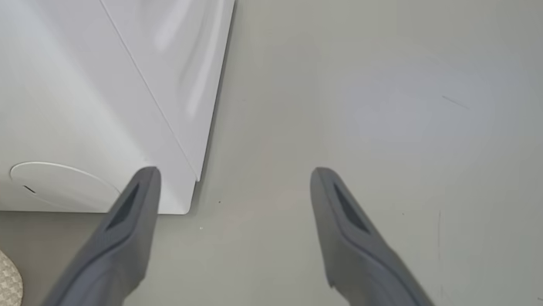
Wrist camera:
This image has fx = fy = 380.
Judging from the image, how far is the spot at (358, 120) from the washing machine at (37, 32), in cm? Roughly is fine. about 33 centimetres
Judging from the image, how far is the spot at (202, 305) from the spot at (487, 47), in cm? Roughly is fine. about 41 centimetres
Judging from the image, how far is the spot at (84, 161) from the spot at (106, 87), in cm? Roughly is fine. about 10 centimetres
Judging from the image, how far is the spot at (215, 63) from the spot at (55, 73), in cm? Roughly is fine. about 25 centimetres
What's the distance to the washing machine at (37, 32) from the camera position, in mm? about 179 millimetres
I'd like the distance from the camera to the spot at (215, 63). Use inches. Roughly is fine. about 17 inches
